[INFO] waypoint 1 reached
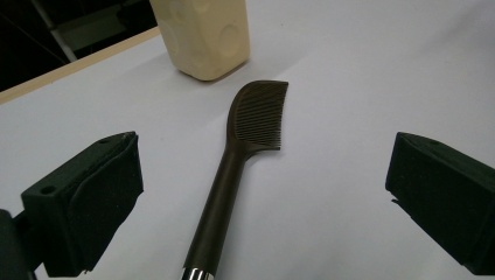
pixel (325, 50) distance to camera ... 324 mm
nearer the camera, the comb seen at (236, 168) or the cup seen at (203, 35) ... The comb
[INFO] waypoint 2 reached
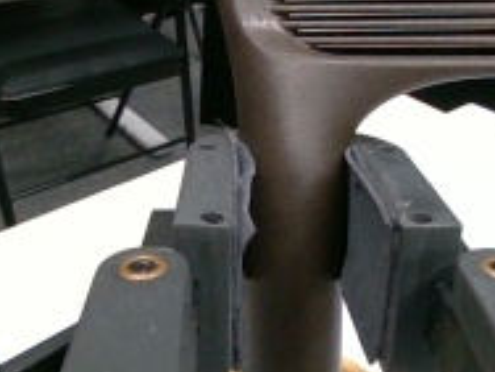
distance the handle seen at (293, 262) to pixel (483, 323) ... 41 mm
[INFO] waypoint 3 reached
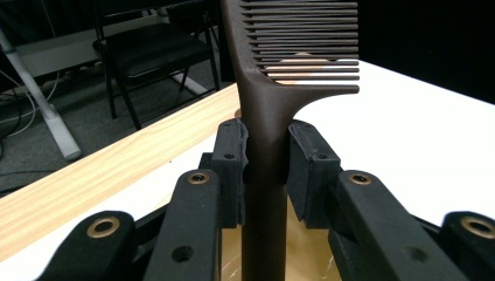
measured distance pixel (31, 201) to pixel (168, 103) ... 1265 mm
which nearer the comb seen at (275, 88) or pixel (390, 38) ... The comb seen at (275, 88)
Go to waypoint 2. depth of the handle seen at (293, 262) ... 102 mm
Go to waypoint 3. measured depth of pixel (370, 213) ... 60 mm
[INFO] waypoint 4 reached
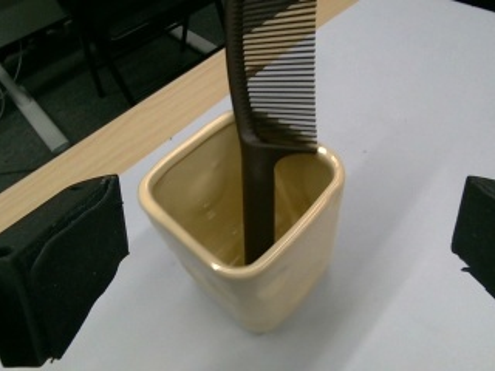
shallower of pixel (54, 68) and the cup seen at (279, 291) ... The cup seen at (279, 291)
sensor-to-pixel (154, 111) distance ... 403 mm
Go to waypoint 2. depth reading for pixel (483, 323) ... 66 mm
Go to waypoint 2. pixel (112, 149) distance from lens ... 1573 mm
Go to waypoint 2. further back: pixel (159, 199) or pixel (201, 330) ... Pixel (159, 199)
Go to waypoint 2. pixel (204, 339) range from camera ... 83 mm
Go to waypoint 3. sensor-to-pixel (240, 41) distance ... 104 mm
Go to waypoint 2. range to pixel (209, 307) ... 82 mm
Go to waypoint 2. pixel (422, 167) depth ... 423 mm
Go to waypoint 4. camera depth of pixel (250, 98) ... 174 mm
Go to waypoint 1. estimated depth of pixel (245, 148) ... 207 mm
